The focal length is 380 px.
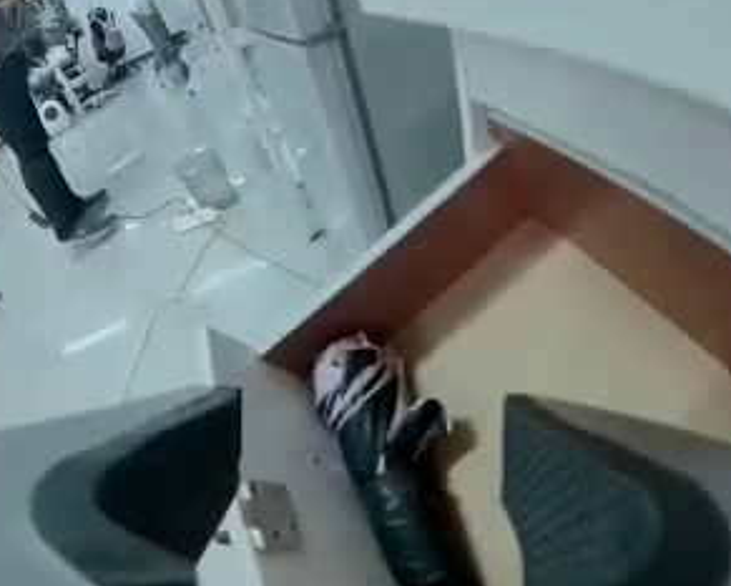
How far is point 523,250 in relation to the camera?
33.0cm

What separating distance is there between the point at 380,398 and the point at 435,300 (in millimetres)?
106

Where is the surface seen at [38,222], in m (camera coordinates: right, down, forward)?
(-1.830, -0.302, 1.728)

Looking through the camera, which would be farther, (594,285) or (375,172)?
(375,172)

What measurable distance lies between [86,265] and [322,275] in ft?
3.632

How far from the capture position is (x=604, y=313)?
0.278 meters

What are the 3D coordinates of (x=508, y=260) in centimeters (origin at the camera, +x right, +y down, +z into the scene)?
(13.0, -2.7, 33.3)

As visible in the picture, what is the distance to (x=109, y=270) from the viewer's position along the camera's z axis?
1.346m

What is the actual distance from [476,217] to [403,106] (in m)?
0.226

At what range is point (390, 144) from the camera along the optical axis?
1.554 feet

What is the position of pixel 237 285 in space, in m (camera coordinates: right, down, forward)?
(-0.384, -0.015, 1.120)

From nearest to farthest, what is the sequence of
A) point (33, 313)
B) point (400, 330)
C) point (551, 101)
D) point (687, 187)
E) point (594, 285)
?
point (687, 187) < point (551, 101) < point (594, 285) < point (400, 330) < point (33, 313)

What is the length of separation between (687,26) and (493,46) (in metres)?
0.123

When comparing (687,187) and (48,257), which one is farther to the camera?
(48,257)

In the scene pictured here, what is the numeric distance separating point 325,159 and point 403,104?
14.6 centimetres

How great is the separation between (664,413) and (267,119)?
3.042 feet

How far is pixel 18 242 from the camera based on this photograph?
1.738m

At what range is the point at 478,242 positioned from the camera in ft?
1.082

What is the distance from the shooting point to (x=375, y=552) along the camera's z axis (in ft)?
0.823

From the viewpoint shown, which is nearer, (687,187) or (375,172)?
(687,187)

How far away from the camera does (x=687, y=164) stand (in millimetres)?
124

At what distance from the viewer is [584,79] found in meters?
0.145

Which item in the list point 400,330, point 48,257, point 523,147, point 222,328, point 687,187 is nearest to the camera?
point 687,187
